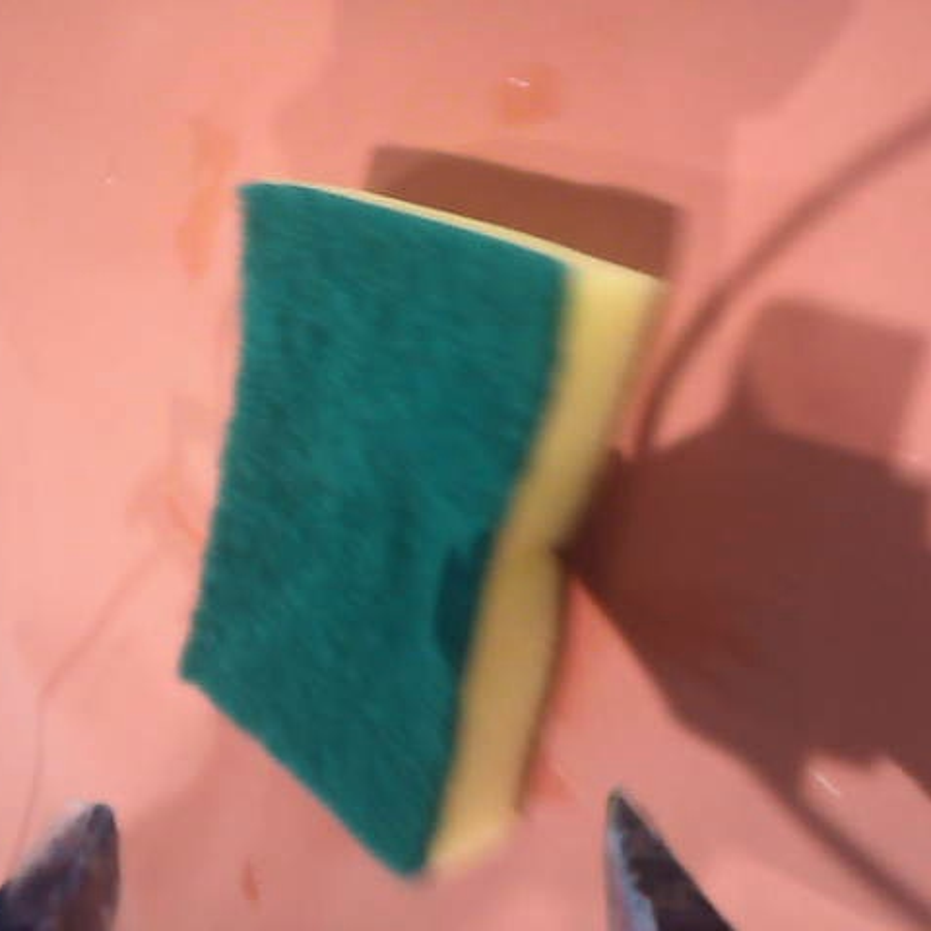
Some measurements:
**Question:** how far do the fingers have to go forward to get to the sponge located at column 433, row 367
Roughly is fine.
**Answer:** The gripper's remaining advance to be level with the sponge located at column 433, row 367 is 6 cm.

